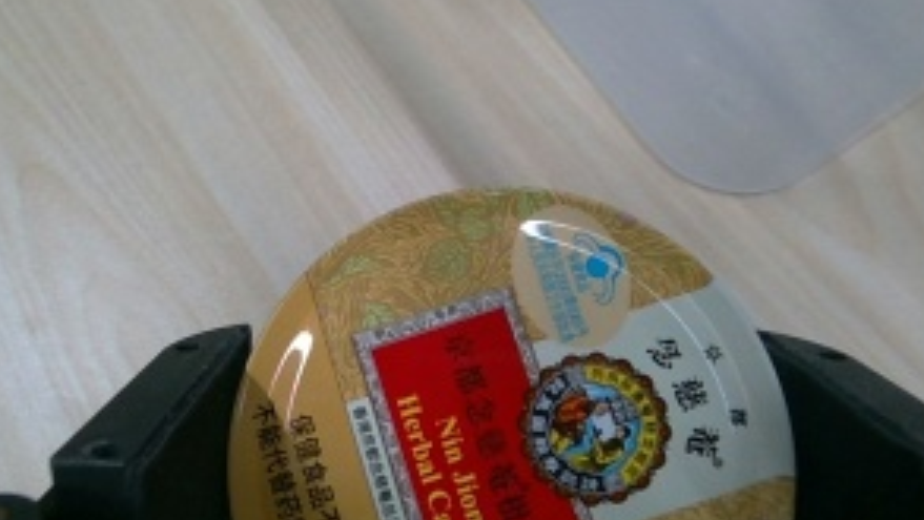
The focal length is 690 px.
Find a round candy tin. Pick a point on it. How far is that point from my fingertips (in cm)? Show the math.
Where the fingertips would meet: pixel (482, 354), depth ≈ 11.2 cm
Round candy tin: pixel (515, 483), depth ≈ 7.8 cm
Ahead = object depth - fingertip depth = 7.8 - 11.2 = -3.4 cm
Right of the fingertips ≈ 0.1 cm
Down from the fingertips ≈ 1.3 cm
Distance = √(ahead² + right² + down²) = √((-3.4)² + 0.1² + 1.3²) = 3.6 cm
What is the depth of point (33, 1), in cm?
19.0
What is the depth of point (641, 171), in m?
0.180
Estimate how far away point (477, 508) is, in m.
0.077
